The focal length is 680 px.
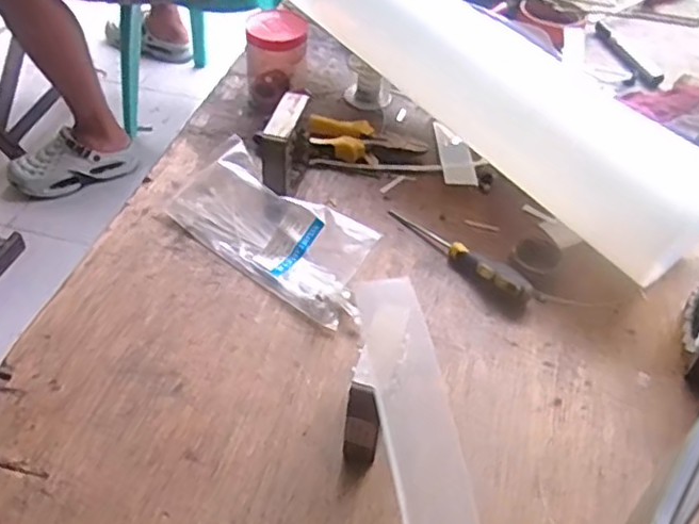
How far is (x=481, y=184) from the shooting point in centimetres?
62.1

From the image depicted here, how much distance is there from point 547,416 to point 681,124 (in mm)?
381

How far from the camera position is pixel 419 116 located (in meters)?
0.704

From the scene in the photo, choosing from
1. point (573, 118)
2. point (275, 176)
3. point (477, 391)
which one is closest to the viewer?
point (477, 391)

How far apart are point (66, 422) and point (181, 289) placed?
0.128 m

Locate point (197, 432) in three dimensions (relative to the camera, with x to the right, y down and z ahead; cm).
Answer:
(-9.6, 10.9, 43.6)

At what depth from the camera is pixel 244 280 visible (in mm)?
531

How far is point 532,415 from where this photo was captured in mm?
458

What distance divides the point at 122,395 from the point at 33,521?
0.296ft

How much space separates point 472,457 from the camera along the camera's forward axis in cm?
43.4

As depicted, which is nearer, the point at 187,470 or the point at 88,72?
the point at 187,470

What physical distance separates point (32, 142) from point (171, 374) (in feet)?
4.614

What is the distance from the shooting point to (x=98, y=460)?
0.420 metres

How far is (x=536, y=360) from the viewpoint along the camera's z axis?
0.490 metres

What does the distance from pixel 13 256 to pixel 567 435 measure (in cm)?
129.7

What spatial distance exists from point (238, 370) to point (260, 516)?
0.105 meters

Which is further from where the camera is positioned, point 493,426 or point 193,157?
point 193,157

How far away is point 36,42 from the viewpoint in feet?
4.929

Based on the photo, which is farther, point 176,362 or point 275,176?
point 275,176

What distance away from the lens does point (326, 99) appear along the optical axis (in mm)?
722

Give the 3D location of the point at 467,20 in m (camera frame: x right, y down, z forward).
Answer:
(0.123, -0.253, 0.713)

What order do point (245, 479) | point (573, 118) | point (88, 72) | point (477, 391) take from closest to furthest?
point (245, 479) → point (477, 391) → point (573, 118) → point (88, 72)

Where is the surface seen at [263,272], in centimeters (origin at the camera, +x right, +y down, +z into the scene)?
(-6.7, 0.8, 53.3)
